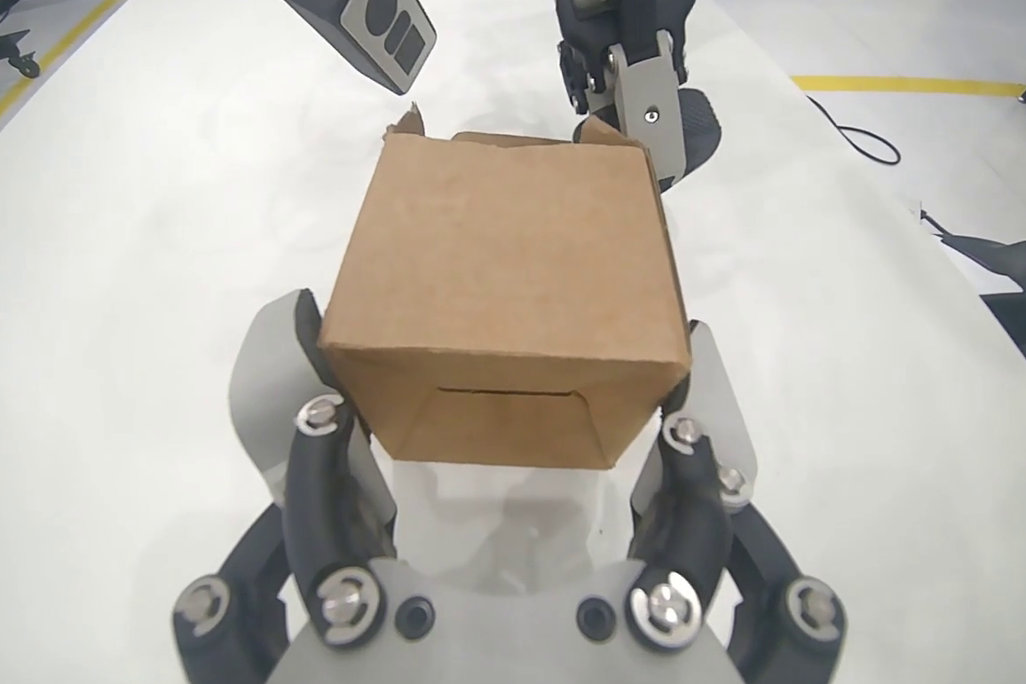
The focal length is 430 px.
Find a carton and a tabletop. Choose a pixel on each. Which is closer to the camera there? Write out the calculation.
Carton: pixel (511, 234), depth ~ 10.8 cm
Tabletop: pixel (128, 271), depth ~ 20.2 cm
Depths: 10.8 < 20.2
Closer: carton
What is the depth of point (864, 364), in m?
0.18
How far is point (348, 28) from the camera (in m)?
0.14
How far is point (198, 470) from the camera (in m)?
0.15
